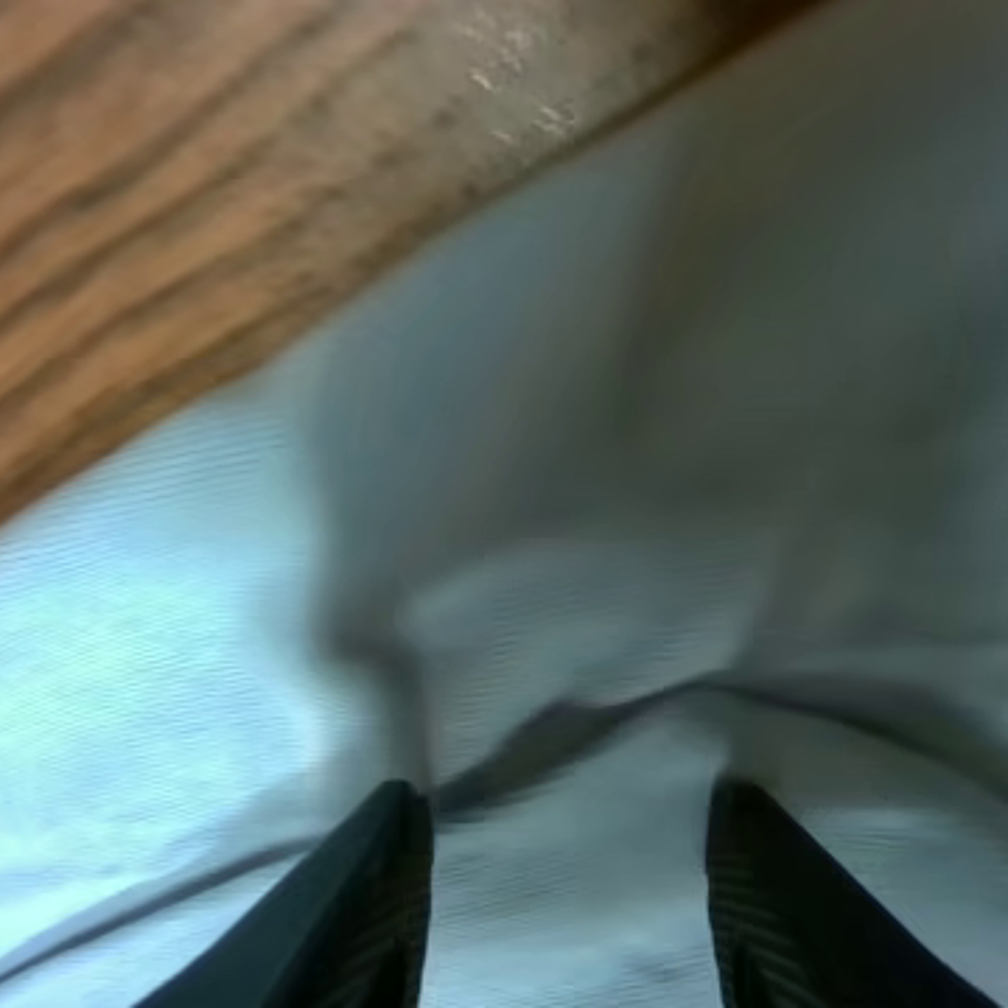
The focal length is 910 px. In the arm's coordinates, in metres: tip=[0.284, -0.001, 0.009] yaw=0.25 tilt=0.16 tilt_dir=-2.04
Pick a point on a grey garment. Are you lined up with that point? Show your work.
Grey garment: pixel (869, 466)
Where the gripper would land: (581, 716)
Gap right in the picture ≈ 0.027 m
Gap up in the picture ≈ 0.036 m
Picture right, in the arm's axes = (cos(yaw), sin(yaw)) = (cos(0.25), sin(0.25)) = (0.969, 0.247)
Picture up, in the arm's axes = (-sin(yaw), cos(yaw)) = (-0.247, 0.969)
Move = gap right · picture right + gap up · picture up = 0.027 · (0.969, 0.247) + 0.036 · (-0.247, 0.969) = (0.017, 0.042) m
Target = tip + move = (0.284, -0.001) + (0.017, 0.042) = (0.301, 0.041) m
Distance to move = √(0.017² + 0.042²) = 0.045 m
Lined up (within 0.02 m)? 0.045 ≥ 0.02, so no
